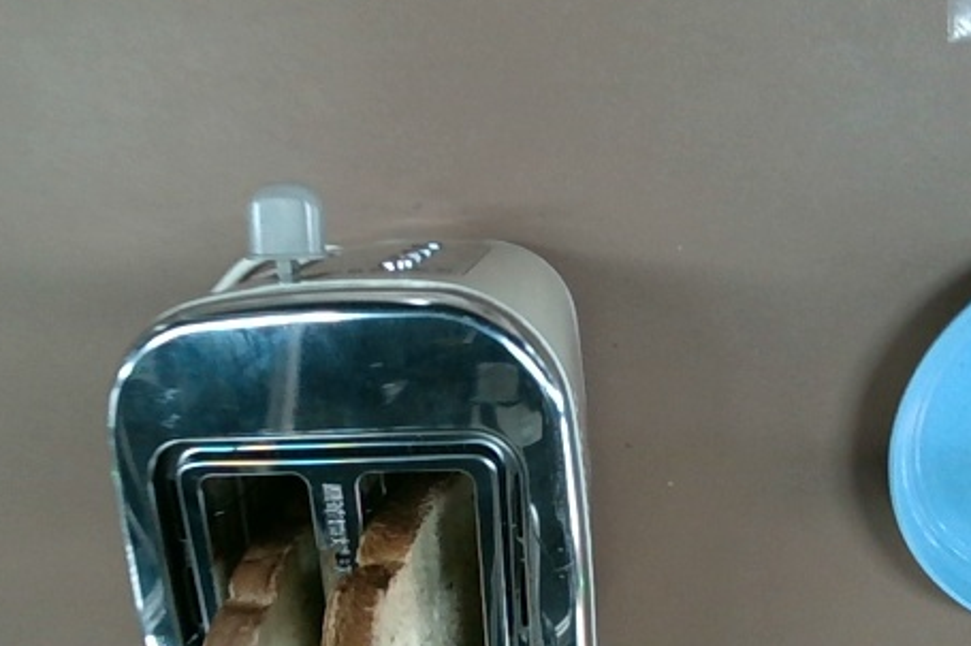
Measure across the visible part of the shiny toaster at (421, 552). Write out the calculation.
True size ≈ 15.3 cm
Endpoints: (128, 564), (590, 546)
Apparent size = sqrt((590 - 128)^2 + (564 - 546)^2) = 462 px
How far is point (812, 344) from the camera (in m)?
0.397
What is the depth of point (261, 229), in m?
0.291
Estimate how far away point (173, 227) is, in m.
0.428
